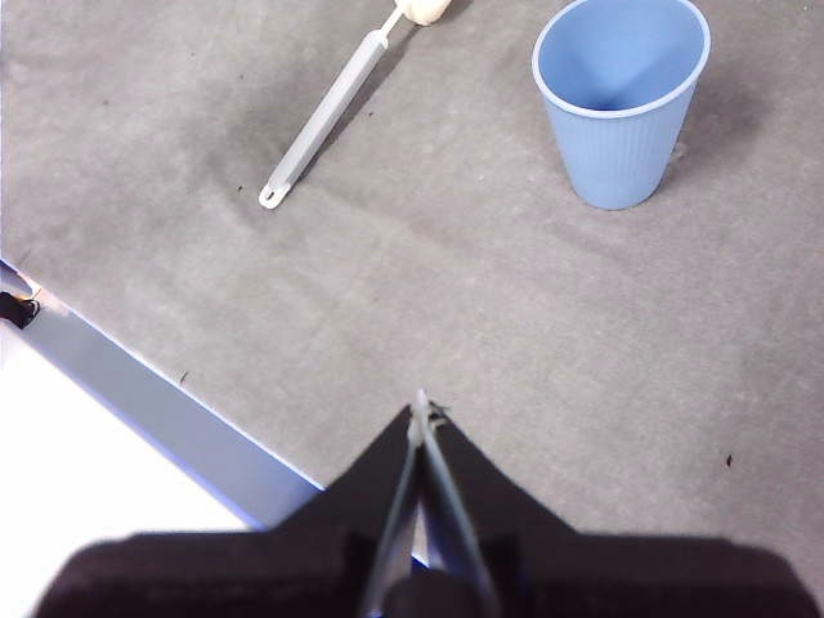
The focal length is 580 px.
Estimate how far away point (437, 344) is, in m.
0.37
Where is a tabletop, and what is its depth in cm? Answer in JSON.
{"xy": [516, 323], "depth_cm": 36.4}
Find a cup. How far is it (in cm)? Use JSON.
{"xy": [619, 95], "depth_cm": 34.7}
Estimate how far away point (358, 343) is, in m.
0.39
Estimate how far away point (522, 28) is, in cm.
45.3
